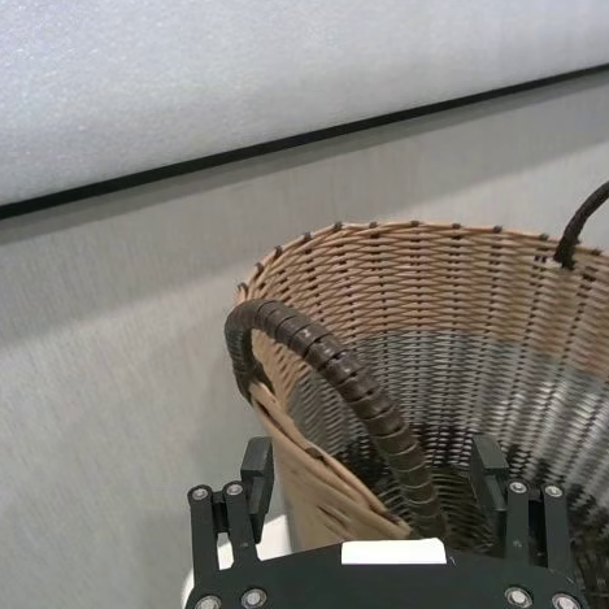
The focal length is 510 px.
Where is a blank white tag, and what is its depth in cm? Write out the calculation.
Pixel: (388, 551)
Opposite edges: (342, 551), (444, 551)
Span in the image = 444 - 342 = 102 px
Actual span ≈ 2.2 cm
Depth = focal length × actual span / span in the image = 510 × 2.2 / 102 = 11.0 cm
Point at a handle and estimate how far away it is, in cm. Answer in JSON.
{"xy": [287, 326], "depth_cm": 17.6}
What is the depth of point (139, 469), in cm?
57.5
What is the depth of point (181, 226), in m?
0.506
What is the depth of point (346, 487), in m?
0.214
